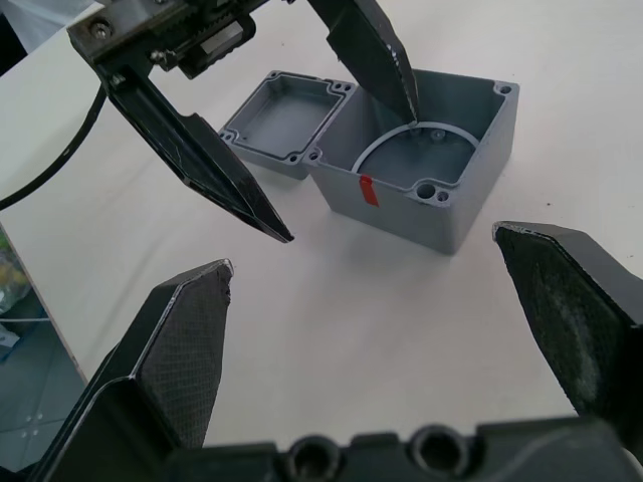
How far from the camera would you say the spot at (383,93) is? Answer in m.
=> Around 0.174 m
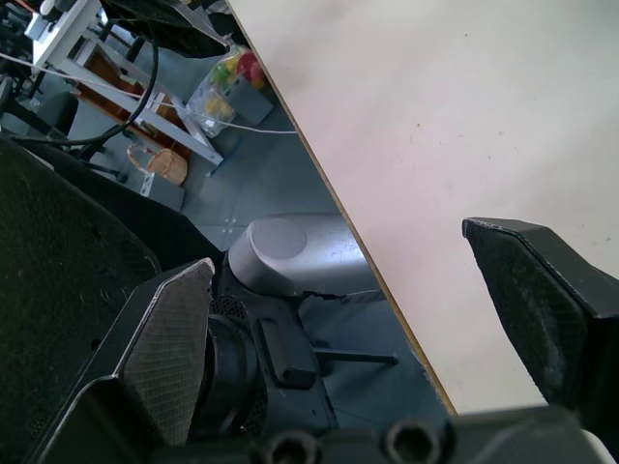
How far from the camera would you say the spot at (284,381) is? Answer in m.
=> Around 0.274 m
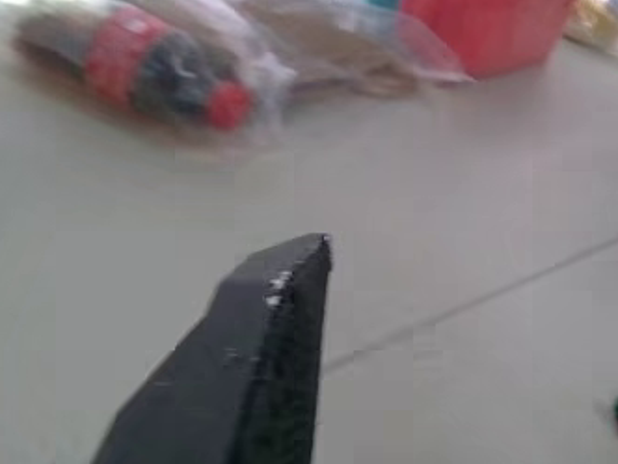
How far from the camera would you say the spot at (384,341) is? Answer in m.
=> Around 0.359 m
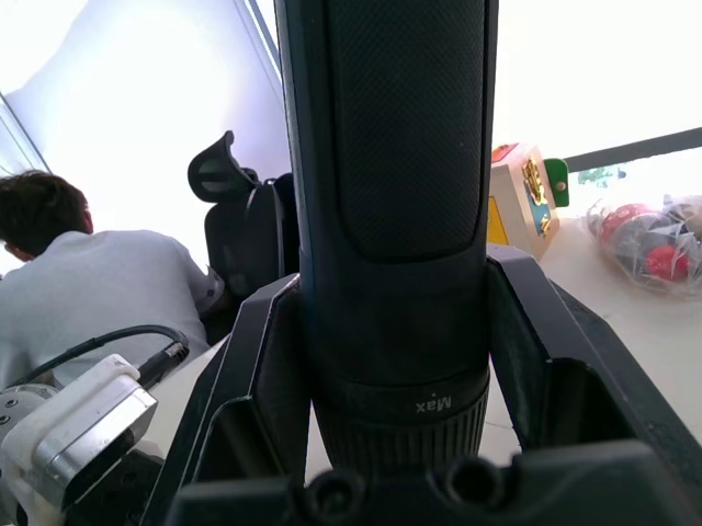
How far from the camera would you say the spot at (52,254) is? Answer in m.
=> Around 0.953 m
